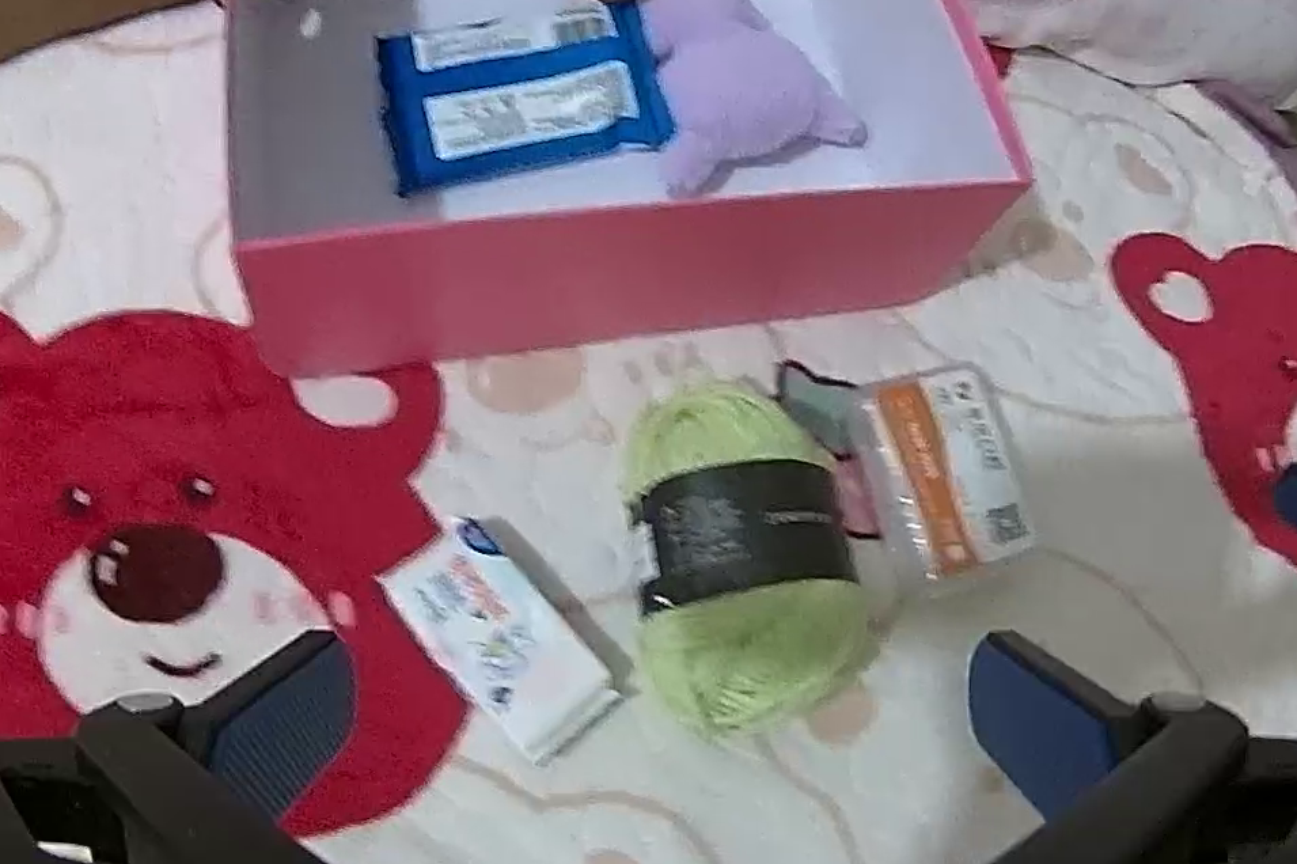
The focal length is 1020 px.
> If the orange-and-white packet at pixel 939,470 slid steadily rightward across the picture while the green yarn ball stayed put, would their side-to-side gap shrink at first?
no
> With x counting up from the image's left edge, would assigning the small white packet at pixel 504,636's x to the green yarn ball by mistake give an x that is too large or too small?
too small
> Using screen coordinates where y increases downward, is the dy needed to move a cursor from the orange-and-white packet at pixel 939,470 to the small white packet at pixel 504,636 negative or positive?
positive
> Which side of the orange-and-white packet at pixel 939,470 would you tap to send it away from the middle of the picture, left or right?
left
> Horizontally speaking, is the purple plush between the small white packet at pixel 504,636 and the left edge of the image?
no
